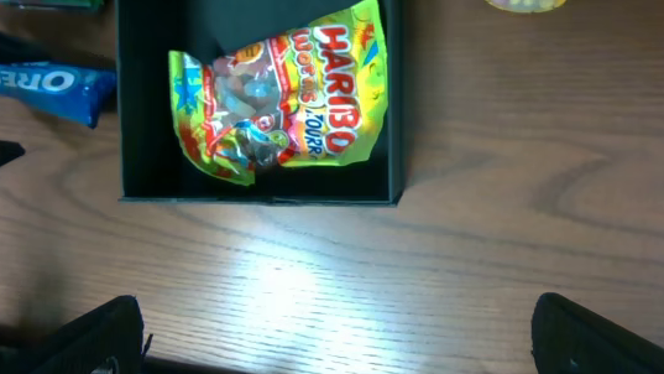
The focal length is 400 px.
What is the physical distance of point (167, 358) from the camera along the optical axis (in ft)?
1.254

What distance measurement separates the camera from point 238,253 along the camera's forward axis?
357mm

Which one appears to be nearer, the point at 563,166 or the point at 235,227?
the point at 563,166

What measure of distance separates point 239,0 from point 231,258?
223 millimetres

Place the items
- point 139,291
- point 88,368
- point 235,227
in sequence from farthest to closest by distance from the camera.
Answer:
point 139,291 → point 235,227 → point 88,368

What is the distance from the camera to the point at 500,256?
0.309 meters

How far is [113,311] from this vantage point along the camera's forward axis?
85mm

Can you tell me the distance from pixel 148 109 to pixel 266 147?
3.70 inches

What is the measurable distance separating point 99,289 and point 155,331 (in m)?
0.071

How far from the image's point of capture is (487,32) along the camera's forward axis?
0.298m

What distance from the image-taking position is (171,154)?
32.7 cm

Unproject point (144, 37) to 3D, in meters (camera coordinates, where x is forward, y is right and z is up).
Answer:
(0.300, -0.143, 0.113)

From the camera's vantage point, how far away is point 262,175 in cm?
32.6

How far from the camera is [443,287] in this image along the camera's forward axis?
320mm

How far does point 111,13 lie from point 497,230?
1.281 feet

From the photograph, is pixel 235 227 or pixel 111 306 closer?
pixel 111 306

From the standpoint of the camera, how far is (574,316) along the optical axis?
0.081 metres

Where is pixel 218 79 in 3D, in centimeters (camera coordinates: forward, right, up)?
(31.7, -9.1, 8.5)

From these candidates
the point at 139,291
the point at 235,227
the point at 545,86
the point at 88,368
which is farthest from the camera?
the point at 139,291

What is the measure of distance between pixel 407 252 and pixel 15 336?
420 mm

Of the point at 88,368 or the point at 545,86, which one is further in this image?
the point at 545,86

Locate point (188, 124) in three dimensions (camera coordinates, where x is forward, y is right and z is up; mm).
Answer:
(321, -115, 50)

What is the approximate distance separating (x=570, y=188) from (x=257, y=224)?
24.9cm
